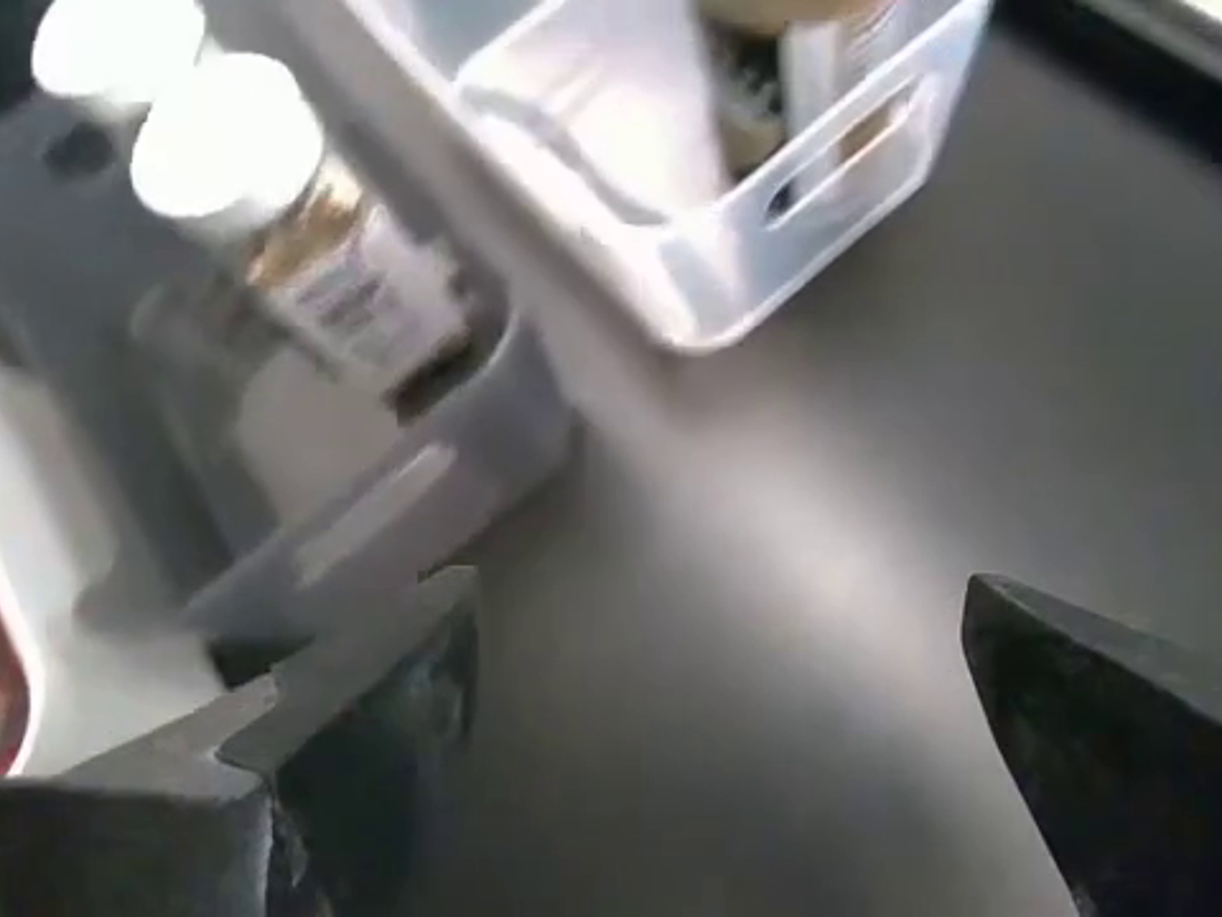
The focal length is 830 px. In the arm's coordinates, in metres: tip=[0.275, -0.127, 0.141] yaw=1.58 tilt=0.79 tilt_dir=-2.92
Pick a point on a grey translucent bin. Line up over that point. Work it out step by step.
Grey translucent bin: pixel (34, 227)
Spot straight below the gripper: (799, 729)
Gap right in the picture ~ -0.257 m
Gap up in the picture ~ 0.170 m
Picture right, in the arm's axes = (cos(yaw), sin(yaw)) = (cos(1.58), sin(1.58)) = (-0.009, 1.000)
Picture up, in the arm's axes = (-sin(yaw), cos(yaw)) = (-1.000, -0.009)
Move = gap right * picture right + gap up * picture up = -0.257 * (-0.009, 1.000) + 0.170 * (-1.000, -0.009) = (-0.168, -0.259) m
Goal = tip + move = (0.275, -0.127) + (-0.168, -0.259) = (0.107, -0.386) m
Distance to move = sqrt((-0.168)**2 + (-0.259)**2) = 0.309 m
Lined up already (within 0.02 m)? 0.309 >= 0.02, so no
